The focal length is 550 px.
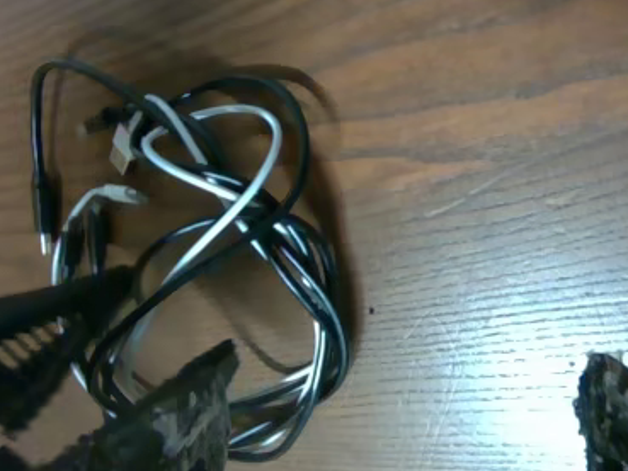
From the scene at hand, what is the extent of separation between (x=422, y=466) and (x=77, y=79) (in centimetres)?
24.6

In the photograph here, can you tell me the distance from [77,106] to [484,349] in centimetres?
22.7

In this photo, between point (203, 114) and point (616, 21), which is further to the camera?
point (203, 114)

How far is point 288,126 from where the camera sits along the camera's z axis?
9.10 inches

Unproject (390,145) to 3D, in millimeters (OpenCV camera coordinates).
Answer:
(30, -35, 210)

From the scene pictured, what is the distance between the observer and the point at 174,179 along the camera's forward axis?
0.889 ft

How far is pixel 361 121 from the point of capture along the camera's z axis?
21.4 centimetres

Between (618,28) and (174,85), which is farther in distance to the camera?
(174,85)

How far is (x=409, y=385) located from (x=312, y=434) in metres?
0.06

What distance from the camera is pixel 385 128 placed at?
209mm

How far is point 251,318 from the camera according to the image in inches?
10.63

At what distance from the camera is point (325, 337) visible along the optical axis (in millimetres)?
230

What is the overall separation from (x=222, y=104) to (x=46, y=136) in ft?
0.38

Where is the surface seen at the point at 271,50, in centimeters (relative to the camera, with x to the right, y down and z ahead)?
(-1.7, -7.5, 22.5)

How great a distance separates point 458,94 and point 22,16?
227mm

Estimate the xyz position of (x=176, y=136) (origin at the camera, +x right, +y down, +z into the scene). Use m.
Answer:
(-0.056, -0.041, 0.237)

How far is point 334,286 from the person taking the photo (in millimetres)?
236

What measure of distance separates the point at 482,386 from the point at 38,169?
0.25 meters

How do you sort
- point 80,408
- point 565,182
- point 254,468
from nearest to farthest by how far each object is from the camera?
point 565,182 → point 254,468 → point 80,408

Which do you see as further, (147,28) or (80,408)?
(80,408)

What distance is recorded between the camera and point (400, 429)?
24.4 centimetres

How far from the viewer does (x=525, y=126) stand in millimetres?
183

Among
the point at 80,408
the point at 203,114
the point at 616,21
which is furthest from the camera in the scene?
the point at 80,408
